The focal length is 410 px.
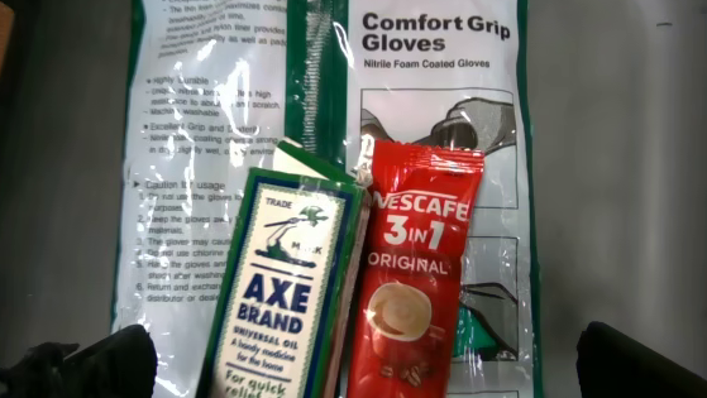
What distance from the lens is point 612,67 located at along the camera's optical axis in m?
0.15

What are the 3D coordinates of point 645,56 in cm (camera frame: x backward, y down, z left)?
(-14.2, -5.1, -10.5)

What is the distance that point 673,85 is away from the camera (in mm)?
138

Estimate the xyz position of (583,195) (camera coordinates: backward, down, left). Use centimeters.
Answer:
(-14.8, -0.1, -8.5)

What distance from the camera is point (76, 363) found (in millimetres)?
73

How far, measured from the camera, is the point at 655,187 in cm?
13.8

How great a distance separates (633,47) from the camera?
145mm

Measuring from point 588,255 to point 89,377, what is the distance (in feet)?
0.50

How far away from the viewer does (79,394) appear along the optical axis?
7.0 centimetres

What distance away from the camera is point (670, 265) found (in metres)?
0.14

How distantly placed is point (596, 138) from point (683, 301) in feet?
0.21

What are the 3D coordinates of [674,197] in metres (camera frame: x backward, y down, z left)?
(-0.137, 0.000, -0.112)

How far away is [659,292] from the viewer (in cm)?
13.7

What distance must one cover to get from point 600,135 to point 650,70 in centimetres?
2.7

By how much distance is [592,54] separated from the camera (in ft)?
0.50
